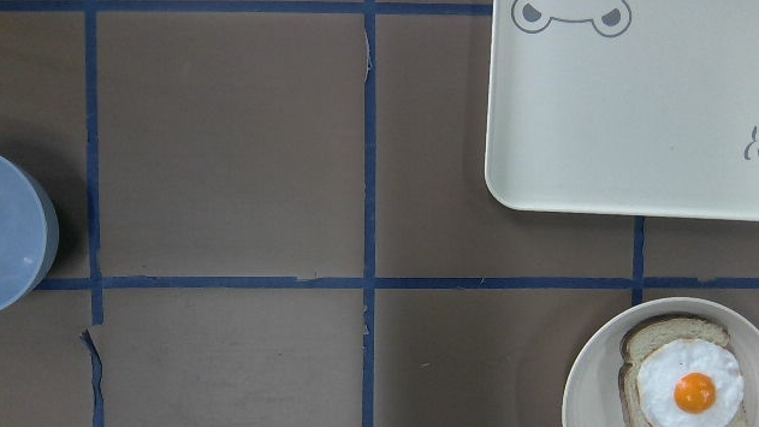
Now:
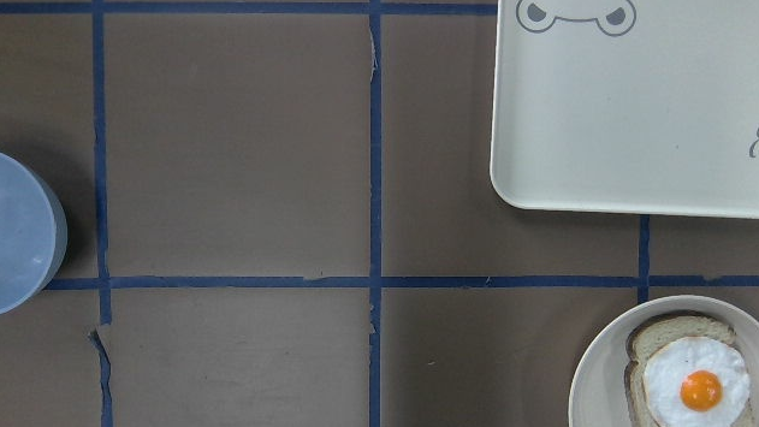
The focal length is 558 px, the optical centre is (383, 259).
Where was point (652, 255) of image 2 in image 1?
[647, 257]
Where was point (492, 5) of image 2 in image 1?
[487, 5]
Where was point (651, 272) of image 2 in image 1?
[646, 274]
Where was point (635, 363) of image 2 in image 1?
[629, 365]
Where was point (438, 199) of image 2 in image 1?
[432, 199]
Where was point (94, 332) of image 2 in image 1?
[85, 333]
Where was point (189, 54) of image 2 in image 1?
[182, 53]
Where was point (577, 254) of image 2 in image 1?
[572, 255]
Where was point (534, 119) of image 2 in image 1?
[529, 120]
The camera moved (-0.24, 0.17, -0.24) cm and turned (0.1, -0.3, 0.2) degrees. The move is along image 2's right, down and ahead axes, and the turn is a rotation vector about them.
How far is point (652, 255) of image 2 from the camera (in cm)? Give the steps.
Match in image 1: (647, 257)
Lens distortion: small
Corrected for the turn = (647, 257) rotated by (-0.1, 0.3, -0.2) degrees = (651, 257)
Parallax in y = 257 - 255 = 2 px, too small to triangulate
Depth: about 49.8 cm
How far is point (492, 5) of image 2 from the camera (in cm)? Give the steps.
Match in image 1: (487, 5)
Lens distortion: small
Corrected for the turn = (487, 5) rotated by (-0.1, 0.3, -0.2) degrees = (489, 6)
Parallax in x = 489 - 492 = -3 px, too small to triangulate
Depth: about 48.3 cm
